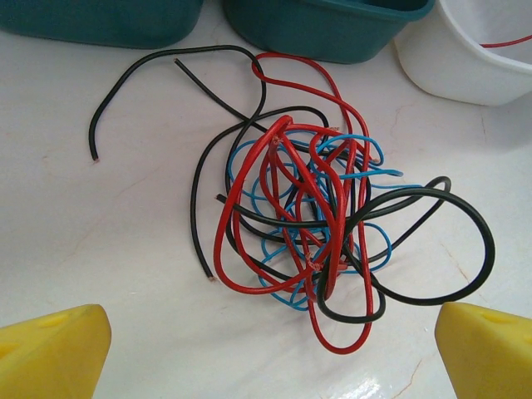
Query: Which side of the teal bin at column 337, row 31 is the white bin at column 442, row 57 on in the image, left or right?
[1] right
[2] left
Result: [1]
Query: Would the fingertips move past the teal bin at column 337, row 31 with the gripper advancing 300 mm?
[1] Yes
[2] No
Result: [1]
